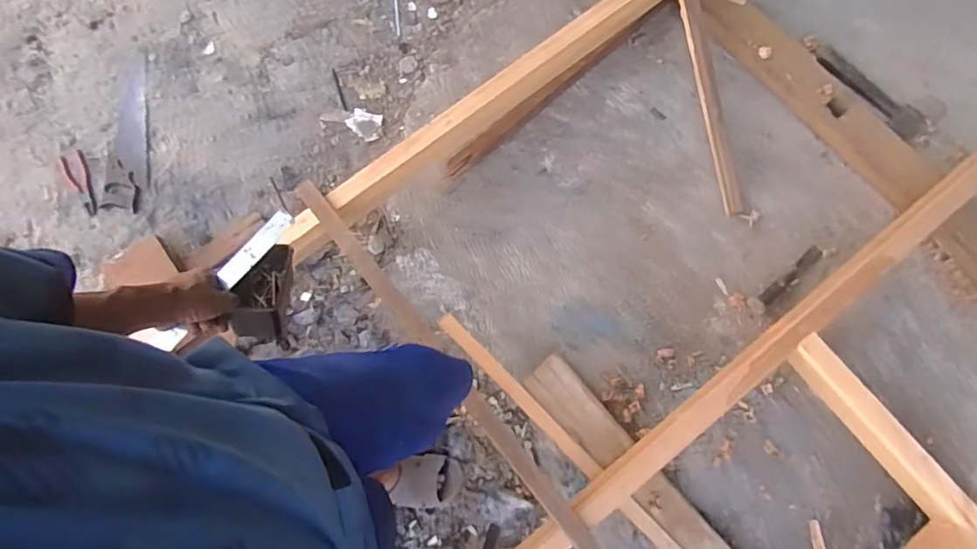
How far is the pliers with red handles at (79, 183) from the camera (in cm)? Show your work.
Opposite edges: (69, 151), (92, 216)
Real size ~ 17.1 cm
Apparent size = sqrt((92 - 69)**2 + (216 - 151)**2) = 69 px
Focal length ~ 560 px
Distance = focal length * real size / apparent size = 560 * 17.1 / 69 = 138.8 cm
